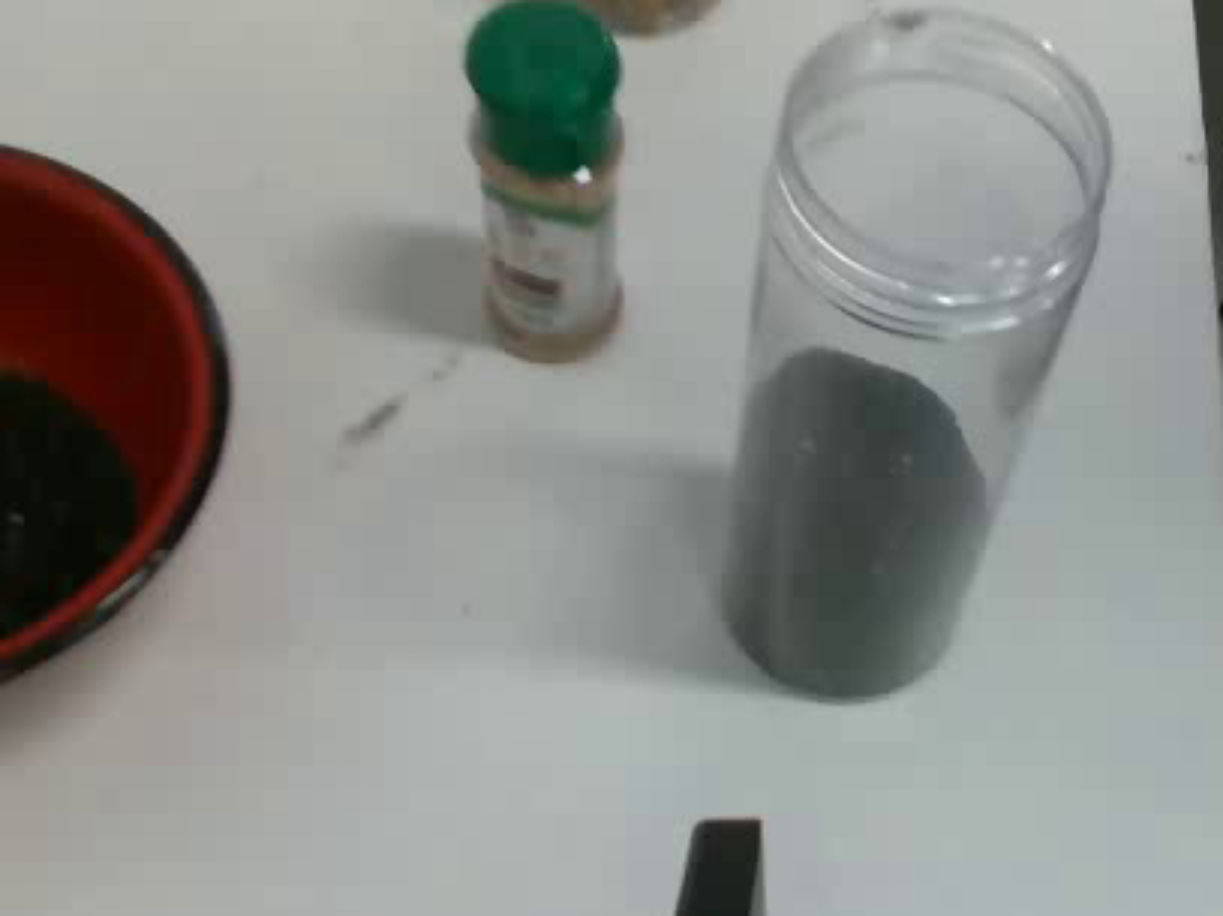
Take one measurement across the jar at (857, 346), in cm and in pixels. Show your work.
Actual span ~ 5.8 cm
Opposite edges: (753, 323), (1038, 388)
Span in the image = sqrt((1038 - 753)**2 + (388 - 323)**2) = 292 px
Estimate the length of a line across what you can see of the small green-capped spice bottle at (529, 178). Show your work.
Actual span ~ 3.2 cm
Opposite edges: (482, 178), (614, 178)
Span in the image = 614 - 482 = 132 px
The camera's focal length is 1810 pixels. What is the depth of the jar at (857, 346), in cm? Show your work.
Distance = focal length * actual span / span in the image = 1810 * 5.8 / 292 = 36.0 cm
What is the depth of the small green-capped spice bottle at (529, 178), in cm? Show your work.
Distance = focal length * actual span / span in the image = 1810 * 3.2 / 132 = 43.9 cm
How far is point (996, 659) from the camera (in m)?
0.482
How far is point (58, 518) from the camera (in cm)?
45.5
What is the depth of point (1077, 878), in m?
0.457
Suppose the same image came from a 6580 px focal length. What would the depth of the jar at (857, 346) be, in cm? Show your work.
Distance = focal length * actual span / span in the image = 6580 * 5.8 / 292 = 130.7 cm
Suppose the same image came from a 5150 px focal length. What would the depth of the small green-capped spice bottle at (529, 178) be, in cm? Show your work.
Distance = focal length * actual span / span in the image = 5150 * 3.2 / 132 = 124.8 cm
